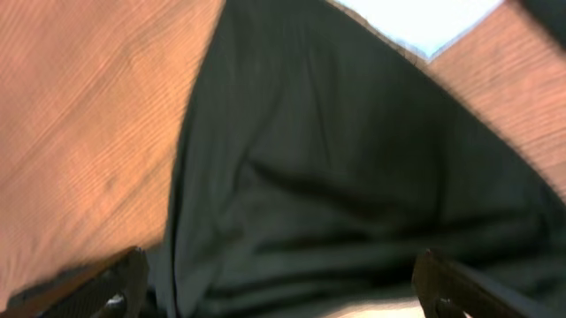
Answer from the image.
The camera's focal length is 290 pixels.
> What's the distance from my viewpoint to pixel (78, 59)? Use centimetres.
31.1cm
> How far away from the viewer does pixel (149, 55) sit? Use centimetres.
28.4cm
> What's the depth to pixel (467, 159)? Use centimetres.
22.1cm
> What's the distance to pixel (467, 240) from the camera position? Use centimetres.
22.9cm
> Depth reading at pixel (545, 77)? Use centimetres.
19.7cm
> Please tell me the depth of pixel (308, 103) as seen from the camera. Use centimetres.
24.8cm
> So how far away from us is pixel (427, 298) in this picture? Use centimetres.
8.8cm
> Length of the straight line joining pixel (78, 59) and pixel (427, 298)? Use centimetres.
38.0cm
